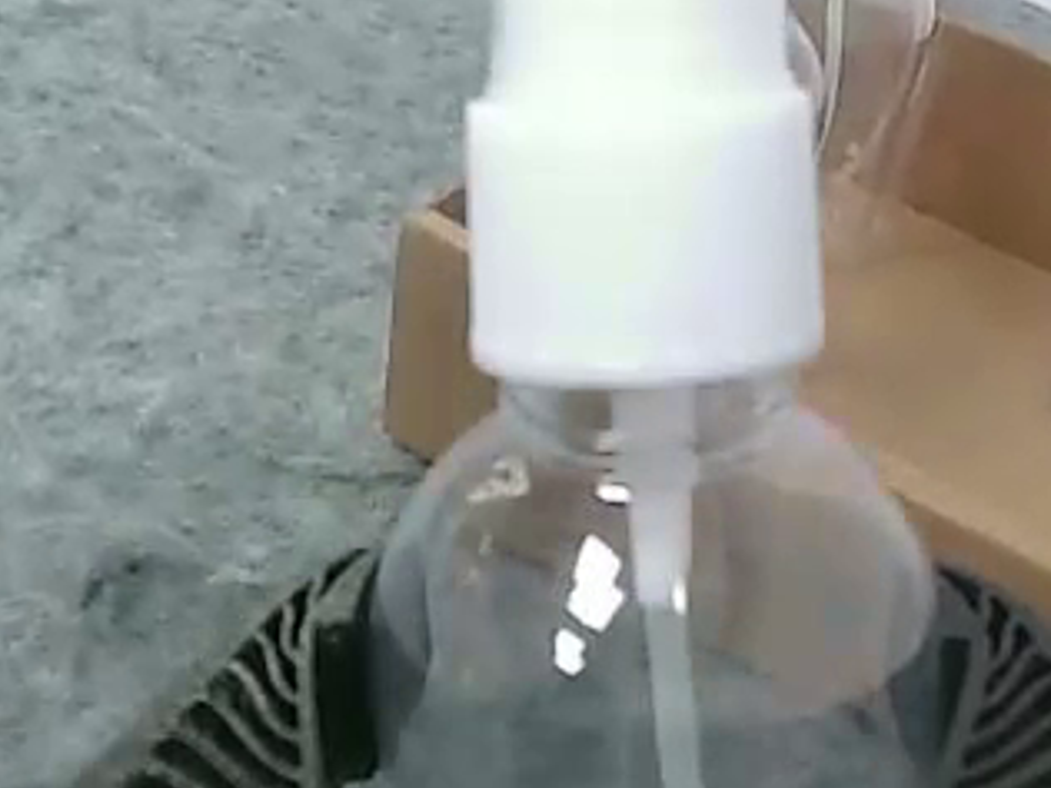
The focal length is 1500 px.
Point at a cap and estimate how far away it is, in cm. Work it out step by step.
Position in the image: (640, 124)
Endpoints: (495, 31), (784, 20)
Size in pixels = √((784 − 495)² + (31 − 20)²) = 289 px
Physical size ≈ 2.0 cm
Depth = focal length × physical size / size in pixels = 1500 × 2.0 / 289 = 10.4 cm
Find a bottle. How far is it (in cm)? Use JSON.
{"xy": [653, 689], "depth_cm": 10.5}
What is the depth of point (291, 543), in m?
0.279
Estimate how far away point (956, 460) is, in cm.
34.4
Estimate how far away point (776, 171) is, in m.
0.102
